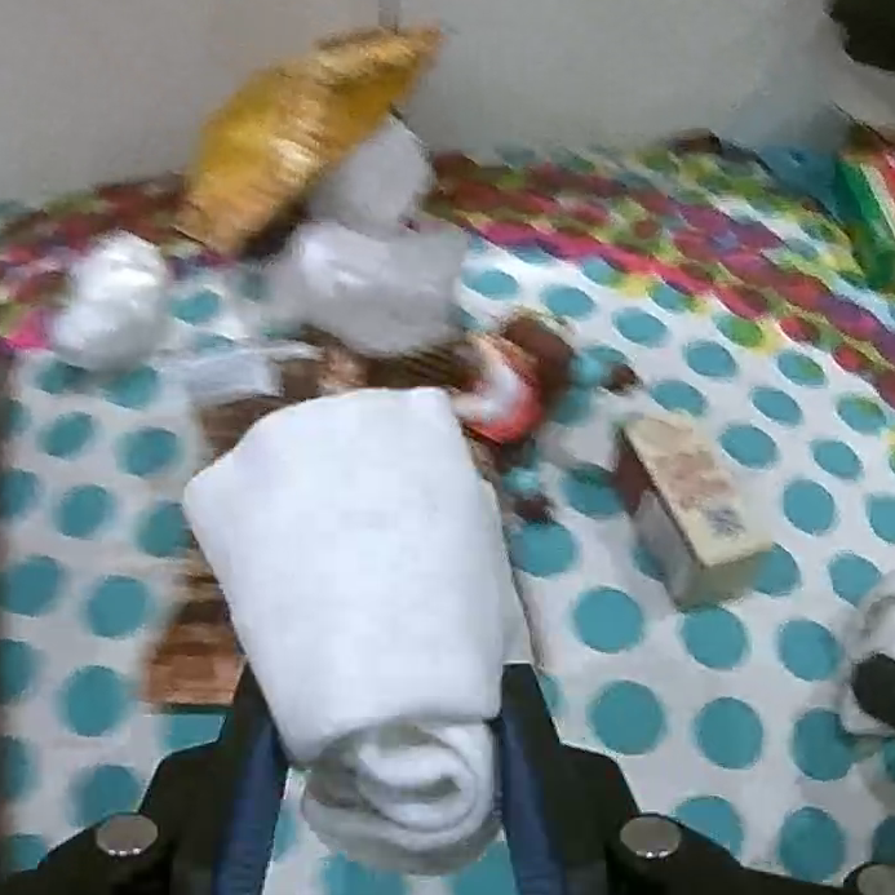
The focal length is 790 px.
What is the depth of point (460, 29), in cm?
38.8
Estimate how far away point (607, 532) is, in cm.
26.9
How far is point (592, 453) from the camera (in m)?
0.292
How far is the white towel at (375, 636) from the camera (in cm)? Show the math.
Real span ≈ 3.8 cm
Edge pixels: (260, 682), (512, 582)
Apparent span = √((512 − 260)² + (682 − 582)²) = 271 px
Depth = focal length × real span ÷ apparent span = 790 × 3.8 ÷ 271 = 11.1 cm
